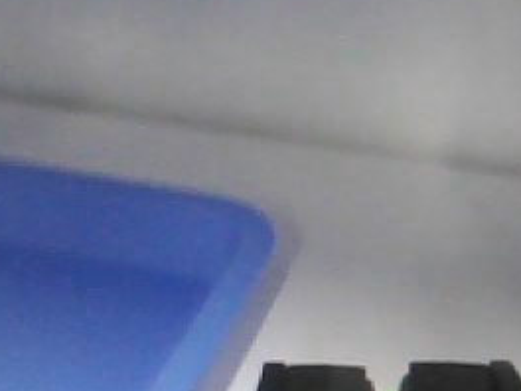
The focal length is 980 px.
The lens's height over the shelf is 25 cm.
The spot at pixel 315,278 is 0 cm above the shelf.
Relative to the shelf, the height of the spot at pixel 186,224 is 2 cm.
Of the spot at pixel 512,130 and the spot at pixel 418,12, the spot at pixel 418,12 is higher.
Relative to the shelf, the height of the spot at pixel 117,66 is 2 cm.
